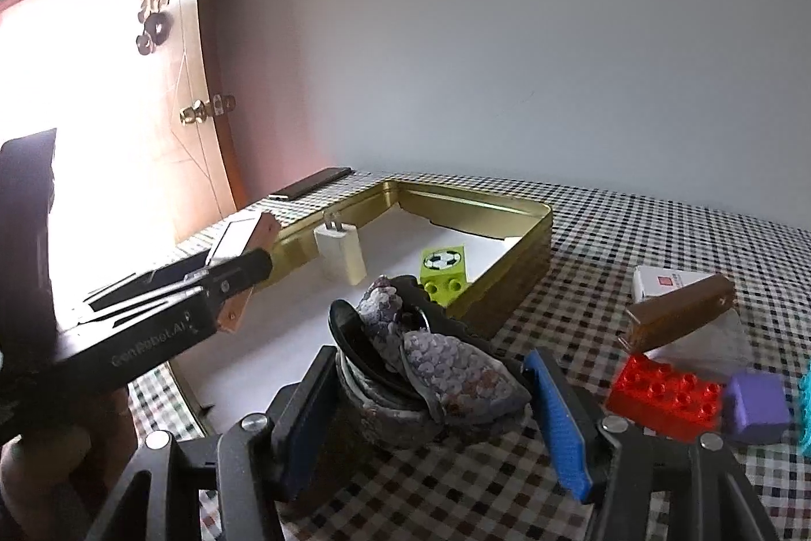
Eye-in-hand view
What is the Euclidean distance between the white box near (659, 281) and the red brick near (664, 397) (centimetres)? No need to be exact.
10cm
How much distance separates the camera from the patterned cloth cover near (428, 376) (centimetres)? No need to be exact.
9cm
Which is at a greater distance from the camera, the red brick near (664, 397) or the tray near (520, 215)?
the tray
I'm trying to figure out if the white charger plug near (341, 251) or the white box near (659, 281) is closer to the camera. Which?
the white box
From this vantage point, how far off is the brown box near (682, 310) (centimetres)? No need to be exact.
15cm
